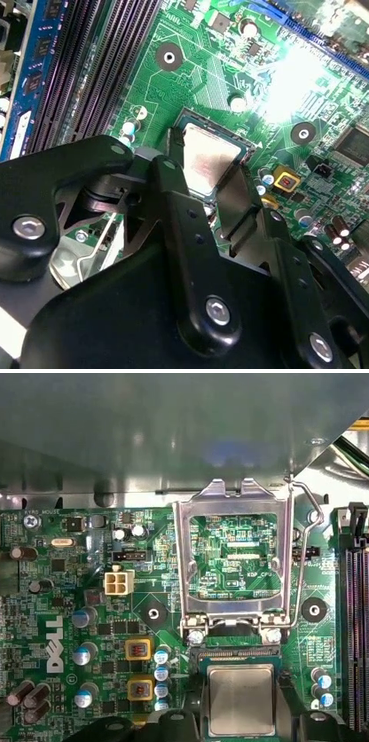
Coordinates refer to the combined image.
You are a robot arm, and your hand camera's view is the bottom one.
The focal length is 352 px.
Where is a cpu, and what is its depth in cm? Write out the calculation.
Location: (240, 693)
Edge pixels: (239, 664), (239, 737)
Size in the image = 737 - 664 = 73 px
Physical size ~ 3.3 cm
Distance = focal length * physical size / size in the image = 352 * 3.3 / 73 = 15.9 cm
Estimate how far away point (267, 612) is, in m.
0.162
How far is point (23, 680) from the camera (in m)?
0.162
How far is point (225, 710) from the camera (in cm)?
15.7
